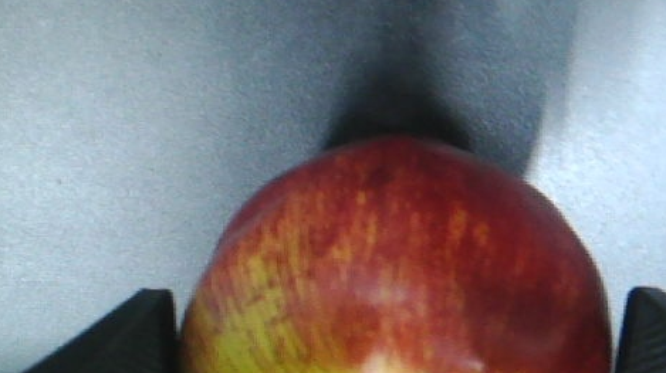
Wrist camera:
Input: In gripper coordinates, how is the dark red apple seen at (395, 328) offset from the fingertips? Report lengths in centimeters. Use a full sentence.
Output: The displacement from the fingertips to the dark red apple seen at (395, 328) in the end-effector frame is 0.1 centimeters to the left, 1.7 centimeters up and 2.1 centimeters back.
